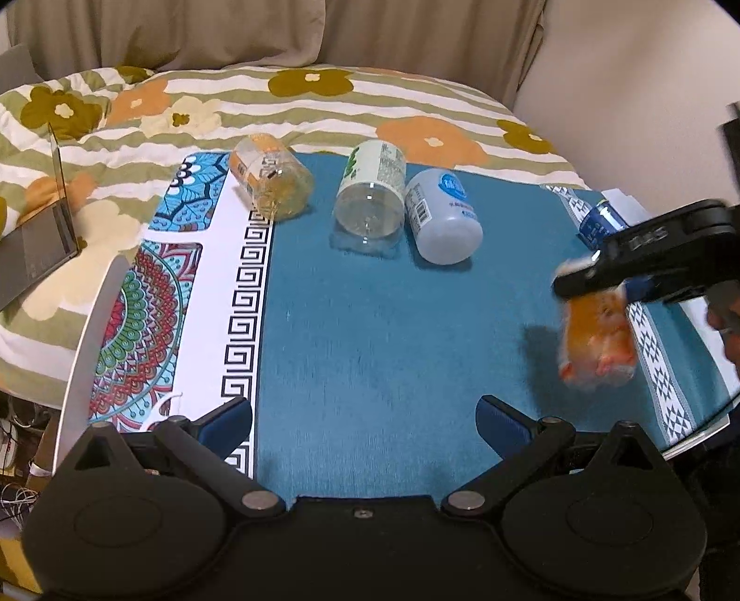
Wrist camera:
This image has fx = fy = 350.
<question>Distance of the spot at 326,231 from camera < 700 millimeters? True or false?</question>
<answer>true</answer>
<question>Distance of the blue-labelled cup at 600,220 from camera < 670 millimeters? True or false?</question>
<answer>true</answer>
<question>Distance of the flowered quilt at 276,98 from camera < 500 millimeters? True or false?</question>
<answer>false</answer>
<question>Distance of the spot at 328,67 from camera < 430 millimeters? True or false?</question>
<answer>false</answer>
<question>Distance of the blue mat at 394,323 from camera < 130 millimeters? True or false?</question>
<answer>false</answer>
